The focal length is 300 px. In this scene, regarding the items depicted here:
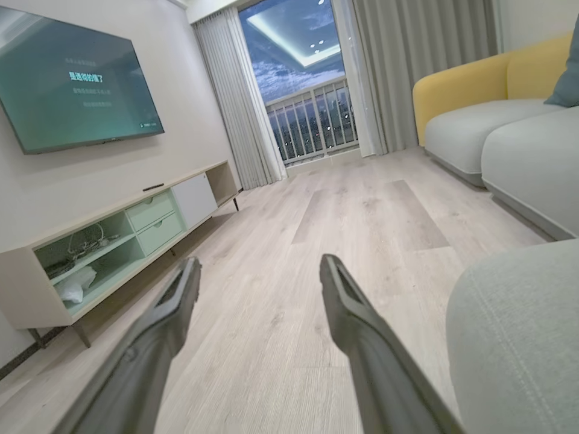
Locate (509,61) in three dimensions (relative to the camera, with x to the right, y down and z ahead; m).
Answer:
(1.575, -1.118, 2.269)

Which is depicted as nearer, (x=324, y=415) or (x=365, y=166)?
(x=324, y=415)

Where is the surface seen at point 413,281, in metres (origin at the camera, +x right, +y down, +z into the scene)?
(0.426, 0.226, 1.089)

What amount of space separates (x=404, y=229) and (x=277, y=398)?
102.8 cm

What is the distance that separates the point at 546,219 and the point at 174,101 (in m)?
2.82

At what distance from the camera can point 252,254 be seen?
171.2 cm

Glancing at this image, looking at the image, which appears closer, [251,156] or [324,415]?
[324,415]

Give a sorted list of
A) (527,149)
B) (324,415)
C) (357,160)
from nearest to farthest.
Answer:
1. (324,415)
2. (527,149)
3. (357,160)

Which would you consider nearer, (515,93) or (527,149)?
(527,149)

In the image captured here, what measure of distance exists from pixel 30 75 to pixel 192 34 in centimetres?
254.5

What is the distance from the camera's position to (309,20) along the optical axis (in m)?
3.51

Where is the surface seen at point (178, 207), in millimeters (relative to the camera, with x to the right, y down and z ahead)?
(-726, -62, 1912)

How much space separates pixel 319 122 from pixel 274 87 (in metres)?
0.72

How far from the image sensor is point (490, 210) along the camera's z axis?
4.808 ft

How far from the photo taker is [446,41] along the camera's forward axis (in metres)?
3.13

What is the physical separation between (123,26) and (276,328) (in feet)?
8.71

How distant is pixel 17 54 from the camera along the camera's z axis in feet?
4.30

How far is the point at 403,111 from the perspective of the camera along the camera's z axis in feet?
11.13

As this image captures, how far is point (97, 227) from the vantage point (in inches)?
57.42

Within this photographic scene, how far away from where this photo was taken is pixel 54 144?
4.659 ft

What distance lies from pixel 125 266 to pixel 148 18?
96.71 inches

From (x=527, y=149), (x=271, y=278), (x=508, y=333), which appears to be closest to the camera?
(x=508, y=333)

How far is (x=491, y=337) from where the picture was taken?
352 mm
